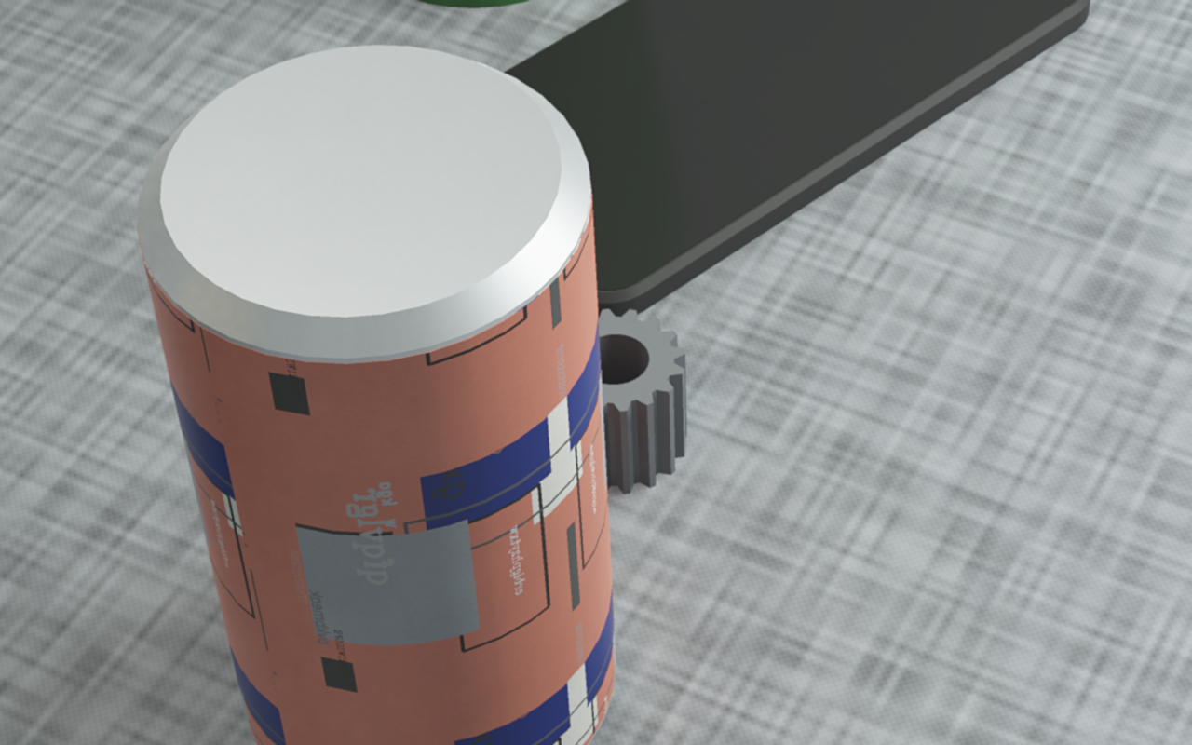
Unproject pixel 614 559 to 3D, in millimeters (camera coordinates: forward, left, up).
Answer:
(490, -3, -34)

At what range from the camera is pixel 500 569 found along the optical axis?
40.5cm

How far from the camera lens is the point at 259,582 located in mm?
410

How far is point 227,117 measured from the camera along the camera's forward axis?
1.291ft

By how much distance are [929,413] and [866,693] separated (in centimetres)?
6.8

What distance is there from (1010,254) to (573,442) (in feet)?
0.553

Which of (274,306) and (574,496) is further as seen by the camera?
(574,496)

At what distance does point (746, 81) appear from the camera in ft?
1.867

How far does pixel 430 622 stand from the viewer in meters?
0.407

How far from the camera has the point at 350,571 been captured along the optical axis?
0.398m

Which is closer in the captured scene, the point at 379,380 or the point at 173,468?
the point at 379,380

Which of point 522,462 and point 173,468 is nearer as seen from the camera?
point 522,462

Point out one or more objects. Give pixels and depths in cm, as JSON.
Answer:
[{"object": "can", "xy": [391, 398], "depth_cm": 37.0}]

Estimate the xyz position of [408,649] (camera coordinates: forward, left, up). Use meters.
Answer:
(0.411, 0.029, -0.043)

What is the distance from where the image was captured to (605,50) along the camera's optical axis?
1.896 feet

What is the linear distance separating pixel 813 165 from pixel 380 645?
0.181 metres

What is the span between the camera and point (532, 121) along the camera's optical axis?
390 millimetres

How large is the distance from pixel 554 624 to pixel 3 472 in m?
0.139
